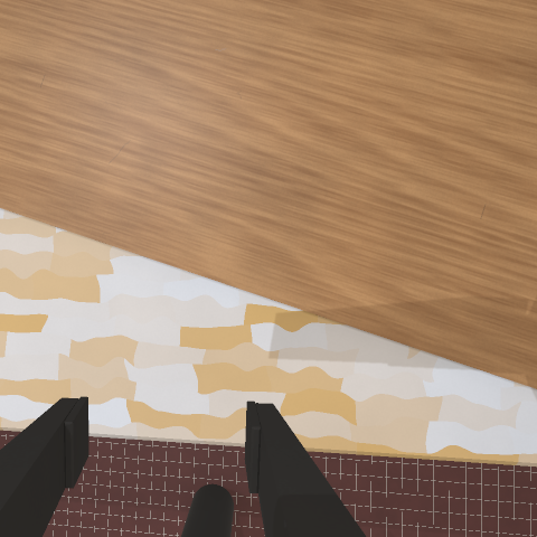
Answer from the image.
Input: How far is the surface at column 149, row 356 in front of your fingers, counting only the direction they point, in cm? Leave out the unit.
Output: 8.5
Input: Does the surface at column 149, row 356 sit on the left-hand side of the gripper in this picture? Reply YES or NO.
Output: YES.
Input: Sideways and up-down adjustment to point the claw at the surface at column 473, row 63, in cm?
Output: 12.6 right, 12.1 up
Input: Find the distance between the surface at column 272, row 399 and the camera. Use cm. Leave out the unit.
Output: 21.3
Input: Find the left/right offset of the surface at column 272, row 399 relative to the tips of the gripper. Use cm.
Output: 3.9 right
